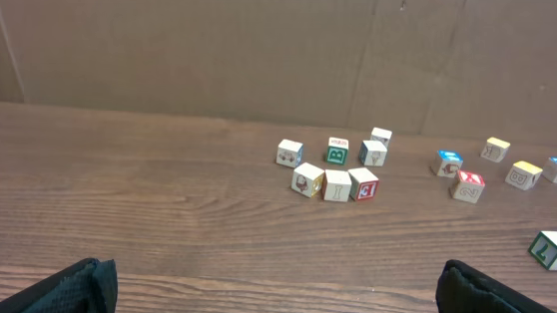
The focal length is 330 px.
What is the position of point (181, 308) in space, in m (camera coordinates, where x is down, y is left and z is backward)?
(0.126, 0.081, -0.262)

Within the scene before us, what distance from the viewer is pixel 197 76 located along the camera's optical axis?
0.603 meters

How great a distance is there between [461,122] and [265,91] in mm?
384

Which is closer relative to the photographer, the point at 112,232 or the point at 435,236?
the point at 112,232

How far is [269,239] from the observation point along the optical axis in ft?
1.132

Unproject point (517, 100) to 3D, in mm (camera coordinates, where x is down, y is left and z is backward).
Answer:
(-105, -444, -619)

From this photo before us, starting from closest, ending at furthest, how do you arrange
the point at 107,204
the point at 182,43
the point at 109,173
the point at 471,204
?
1. the point at 107,204
2. the point at 109,173
3. the point at 471,204
4. the point at 182,43

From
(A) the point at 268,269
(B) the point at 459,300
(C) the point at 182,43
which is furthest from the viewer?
(C) the point at 182,43

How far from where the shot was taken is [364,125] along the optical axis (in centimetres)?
64.2

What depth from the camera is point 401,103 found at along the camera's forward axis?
62.0 centimetres

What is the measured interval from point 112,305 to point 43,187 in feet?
1.220

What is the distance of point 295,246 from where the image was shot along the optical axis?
341mm

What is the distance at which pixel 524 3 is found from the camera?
53.9 cm

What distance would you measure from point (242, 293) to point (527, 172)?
17.93 inches

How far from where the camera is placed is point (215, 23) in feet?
1.830

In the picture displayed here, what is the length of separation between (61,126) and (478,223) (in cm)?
63.8

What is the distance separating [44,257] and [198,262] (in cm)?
14.3

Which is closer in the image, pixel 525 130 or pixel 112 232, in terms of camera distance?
pixel 112 232

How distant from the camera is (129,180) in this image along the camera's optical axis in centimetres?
41.0

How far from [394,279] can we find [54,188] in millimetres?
399

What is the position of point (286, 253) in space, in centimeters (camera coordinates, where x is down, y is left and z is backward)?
(10.0, -0.8, -33.0)

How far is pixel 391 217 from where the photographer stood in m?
0.403

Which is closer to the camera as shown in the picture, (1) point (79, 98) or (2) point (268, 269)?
(2) point (268, 269)
